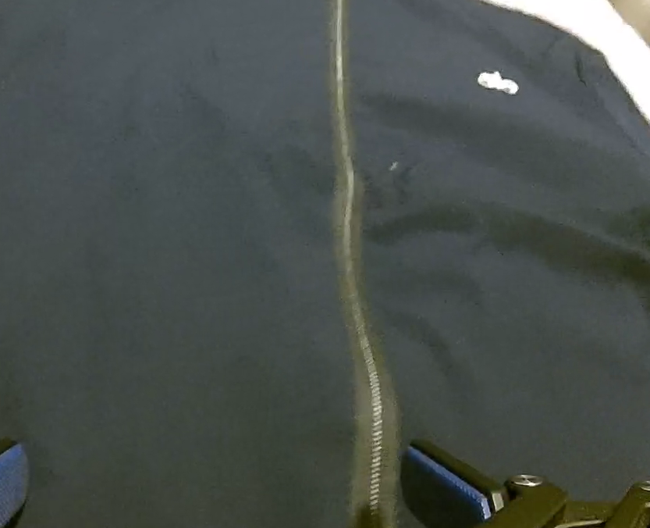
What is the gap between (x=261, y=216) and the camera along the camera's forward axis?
0.773ft

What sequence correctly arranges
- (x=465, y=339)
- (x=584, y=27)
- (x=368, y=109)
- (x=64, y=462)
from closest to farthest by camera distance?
(x=64, y=462)
(x=465, y=339)
(x=368, y=109)
(x=584, y=27)

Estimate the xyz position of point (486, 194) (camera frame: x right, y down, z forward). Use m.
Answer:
(0.087, -0.038, 0.301)

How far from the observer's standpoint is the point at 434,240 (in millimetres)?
267

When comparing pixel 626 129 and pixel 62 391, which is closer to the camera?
pixel 62 391

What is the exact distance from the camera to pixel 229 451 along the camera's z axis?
0.548ft

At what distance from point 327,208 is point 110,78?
0.12 m

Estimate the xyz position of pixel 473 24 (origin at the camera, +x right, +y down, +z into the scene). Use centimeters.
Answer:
(12.3, -18.8, 42.3)

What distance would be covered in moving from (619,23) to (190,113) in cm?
83.5

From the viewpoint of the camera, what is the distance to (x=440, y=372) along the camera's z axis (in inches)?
8.60

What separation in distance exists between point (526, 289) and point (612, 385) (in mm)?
64

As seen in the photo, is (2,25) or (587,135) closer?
(2,25)

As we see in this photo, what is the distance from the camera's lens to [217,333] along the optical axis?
191 millimetres

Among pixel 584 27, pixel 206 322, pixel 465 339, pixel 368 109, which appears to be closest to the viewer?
pixel 206 322

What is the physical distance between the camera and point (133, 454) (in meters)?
0.15

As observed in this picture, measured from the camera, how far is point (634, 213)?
33.7cm

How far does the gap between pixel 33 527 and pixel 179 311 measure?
8.7 cm

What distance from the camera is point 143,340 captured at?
17.9 cm

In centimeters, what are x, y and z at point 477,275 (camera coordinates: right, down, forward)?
(7.1, 0.4, 26.3)

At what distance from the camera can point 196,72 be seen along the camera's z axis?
276 millimetres

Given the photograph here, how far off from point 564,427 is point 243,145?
18.7 centimetres

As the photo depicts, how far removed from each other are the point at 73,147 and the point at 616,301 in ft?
0.93

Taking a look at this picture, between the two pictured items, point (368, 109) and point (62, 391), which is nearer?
point (62, 391)
